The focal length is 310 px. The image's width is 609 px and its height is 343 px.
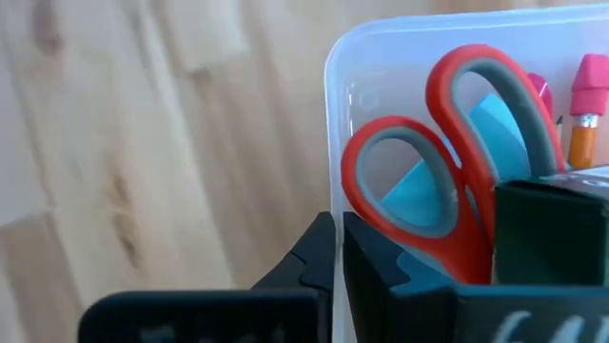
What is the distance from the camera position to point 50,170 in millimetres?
172

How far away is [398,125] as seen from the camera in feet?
0.346

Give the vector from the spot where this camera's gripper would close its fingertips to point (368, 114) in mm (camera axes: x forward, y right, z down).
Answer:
(34, 16, -46)

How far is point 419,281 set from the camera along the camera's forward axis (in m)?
0.061

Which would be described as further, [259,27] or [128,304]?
[259,27]

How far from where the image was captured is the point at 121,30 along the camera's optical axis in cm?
16.6

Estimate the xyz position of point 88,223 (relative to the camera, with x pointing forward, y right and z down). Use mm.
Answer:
(168, -123, 28)

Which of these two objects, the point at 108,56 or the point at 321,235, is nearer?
the point at 321,235

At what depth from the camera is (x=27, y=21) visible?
17.4 cm

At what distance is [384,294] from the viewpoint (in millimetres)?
61

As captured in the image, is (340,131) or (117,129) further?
(117,129)

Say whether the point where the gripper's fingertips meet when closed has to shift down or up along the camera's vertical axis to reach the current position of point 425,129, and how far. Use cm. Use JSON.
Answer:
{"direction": "up", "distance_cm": 3.4}

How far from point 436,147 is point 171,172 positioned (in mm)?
129

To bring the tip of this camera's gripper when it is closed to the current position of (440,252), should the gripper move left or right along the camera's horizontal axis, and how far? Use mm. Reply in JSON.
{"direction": "right", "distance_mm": 32}

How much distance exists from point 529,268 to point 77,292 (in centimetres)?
21.1

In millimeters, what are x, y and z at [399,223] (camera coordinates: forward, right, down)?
(103, 29, 17)

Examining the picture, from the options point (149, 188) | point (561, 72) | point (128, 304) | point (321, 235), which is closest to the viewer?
point (128, 304)

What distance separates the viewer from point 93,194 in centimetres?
16.8

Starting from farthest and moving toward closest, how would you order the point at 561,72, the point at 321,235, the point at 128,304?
the point at 561,72 > the point at 321,235 > the point at 128,304

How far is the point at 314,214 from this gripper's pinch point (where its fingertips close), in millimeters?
42

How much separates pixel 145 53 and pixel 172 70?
19mm

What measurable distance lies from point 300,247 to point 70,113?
0.554 feet

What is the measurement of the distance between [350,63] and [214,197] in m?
0.094

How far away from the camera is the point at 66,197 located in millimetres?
170

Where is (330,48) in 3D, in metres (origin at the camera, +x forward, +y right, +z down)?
(0.150, 0.009, -0.061)

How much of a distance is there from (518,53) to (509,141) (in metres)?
0.051

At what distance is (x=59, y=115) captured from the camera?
171mm
